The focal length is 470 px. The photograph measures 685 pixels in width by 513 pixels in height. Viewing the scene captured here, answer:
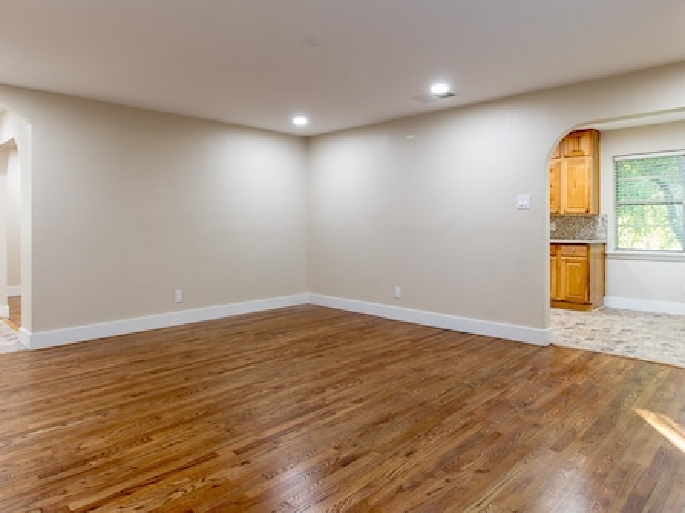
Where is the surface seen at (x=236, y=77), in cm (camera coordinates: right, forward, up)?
(-92, 404, 158)

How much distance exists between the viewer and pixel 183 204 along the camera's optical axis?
5.60 m

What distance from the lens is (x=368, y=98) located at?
15.5 feet

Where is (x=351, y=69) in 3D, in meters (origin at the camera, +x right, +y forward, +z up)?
(0.08, 3.81, 1.56)

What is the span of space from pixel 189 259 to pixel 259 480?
12.7 ft

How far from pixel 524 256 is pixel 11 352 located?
16.2 ft

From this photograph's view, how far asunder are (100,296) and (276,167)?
275 cm

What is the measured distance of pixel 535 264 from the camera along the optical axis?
15.0 ft

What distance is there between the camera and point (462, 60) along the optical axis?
3.57 meters

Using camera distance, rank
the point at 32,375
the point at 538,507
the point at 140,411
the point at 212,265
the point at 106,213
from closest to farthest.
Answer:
the point at 538,507 < the point at 140,411 < the point at 32,375 < the point at 106,213 < the point at 212,265

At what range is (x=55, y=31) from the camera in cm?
309

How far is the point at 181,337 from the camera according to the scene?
4.99 metres

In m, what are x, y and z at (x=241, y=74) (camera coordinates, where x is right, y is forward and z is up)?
(-0.87, 3.95, 1.57)

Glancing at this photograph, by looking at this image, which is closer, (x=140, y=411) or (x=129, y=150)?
(x=140, y=411)

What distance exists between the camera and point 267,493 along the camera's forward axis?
7.03 ft

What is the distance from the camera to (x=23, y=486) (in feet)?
7.33

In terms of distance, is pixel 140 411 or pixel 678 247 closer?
pixel 140 411

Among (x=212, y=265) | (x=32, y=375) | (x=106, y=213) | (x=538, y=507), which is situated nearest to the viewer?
(x=538, y=507)

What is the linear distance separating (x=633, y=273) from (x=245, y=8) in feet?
19.9

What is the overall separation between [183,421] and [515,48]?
134 inches

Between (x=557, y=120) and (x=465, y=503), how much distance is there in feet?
11.7

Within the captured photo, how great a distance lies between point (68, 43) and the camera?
129 inches

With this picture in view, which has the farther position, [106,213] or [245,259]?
[245,259]
